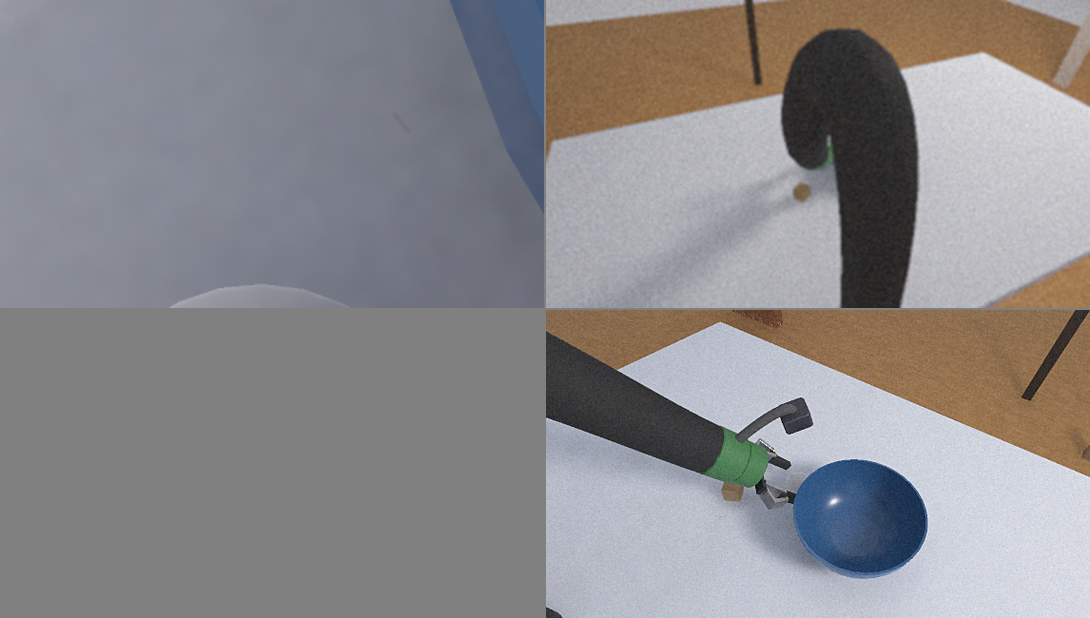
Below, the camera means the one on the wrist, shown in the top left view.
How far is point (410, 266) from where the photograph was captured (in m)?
0.159

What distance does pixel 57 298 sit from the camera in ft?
0.513

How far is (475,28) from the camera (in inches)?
3.82

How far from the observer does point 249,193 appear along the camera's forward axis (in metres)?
0.161

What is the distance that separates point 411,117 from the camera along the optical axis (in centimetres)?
16.4

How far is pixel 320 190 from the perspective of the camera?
16.1 centimetres
